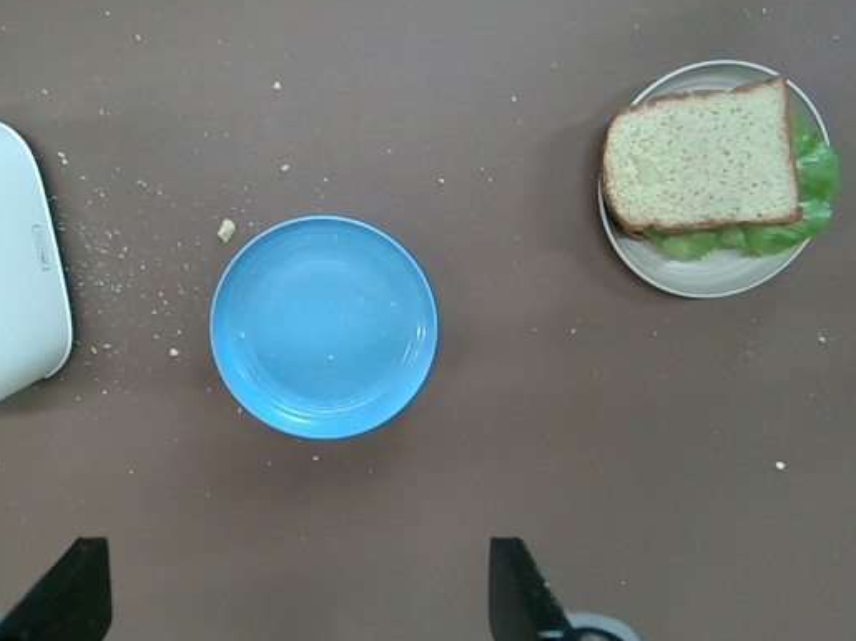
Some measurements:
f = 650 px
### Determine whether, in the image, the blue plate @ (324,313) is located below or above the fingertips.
above

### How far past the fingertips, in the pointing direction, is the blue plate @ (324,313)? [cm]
41.3

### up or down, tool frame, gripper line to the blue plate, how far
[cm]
up: 2.2

